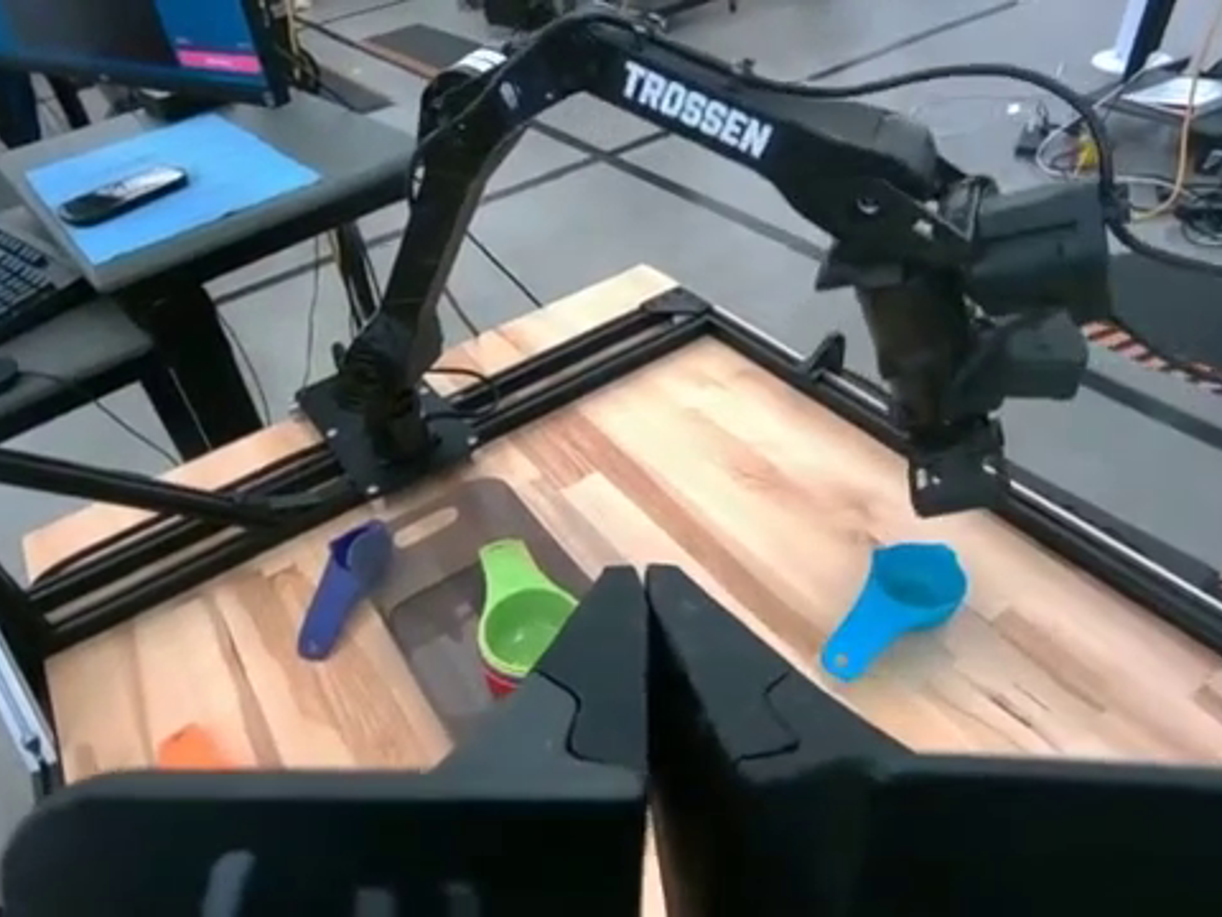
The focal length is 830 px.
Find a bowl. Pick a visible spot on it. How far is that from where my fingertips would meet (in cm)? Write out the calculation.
Where the fingertips would meet: pixel (633, 598), depth ≈ 10.9 cm
Bowl: pixel (917, 584), depth ≈ 60.5 cm
Ahead = object depth - fingertip depth = 60.5 - 10.9 = 49.6 cm
Right of the fingertips ≈ 25.7 cm
Down from the fingertips ≈ 7.5 cm
Total distance = √(ahead² + right² + down²) = √(49.6² + 25.7² + 7.5²) = 56.4 cm
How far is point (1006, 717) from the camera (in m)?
0.55
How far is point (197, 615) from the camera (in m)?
0.72
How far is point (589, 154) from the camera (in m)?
3.40
